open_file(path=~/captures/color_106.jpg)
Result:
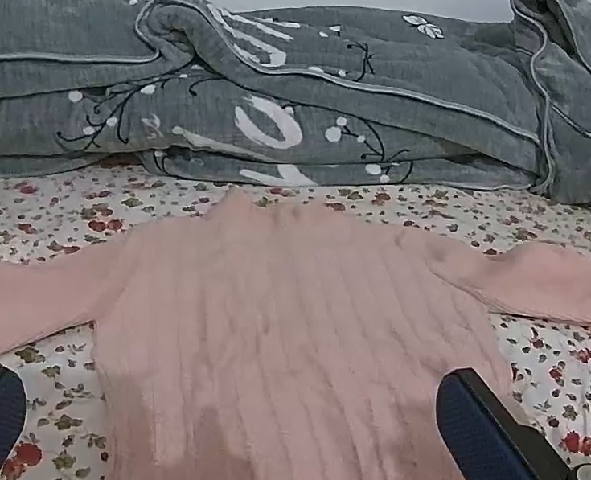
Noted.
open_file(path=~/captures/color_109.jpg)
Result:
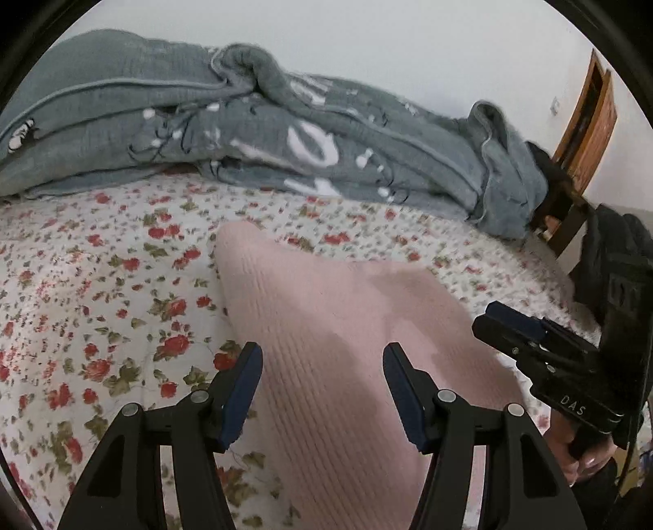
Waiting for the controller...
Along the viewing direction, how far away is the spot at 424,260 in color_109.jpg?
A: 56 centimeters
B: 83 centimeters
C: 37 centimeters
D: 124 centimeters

C

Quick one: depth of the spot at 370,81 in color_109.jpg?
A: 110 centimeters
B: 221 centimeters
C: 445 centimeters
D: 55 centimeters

D

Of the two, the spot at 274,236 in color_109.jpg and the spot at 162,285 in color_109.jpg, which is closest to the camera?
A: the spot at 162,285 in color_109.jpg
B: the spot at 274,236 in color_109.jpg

A

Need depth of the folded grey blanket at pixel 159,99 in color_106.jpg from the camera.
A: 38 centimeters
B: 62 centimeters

B

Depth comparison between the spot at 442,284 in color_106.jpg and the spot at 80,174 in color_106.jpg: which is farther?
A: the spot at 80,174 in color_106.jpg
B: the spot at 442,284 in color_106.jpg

A

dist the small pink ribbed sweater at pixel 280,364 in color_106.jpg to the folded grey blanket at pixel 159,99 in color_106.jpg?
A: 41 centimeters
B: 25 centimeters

A

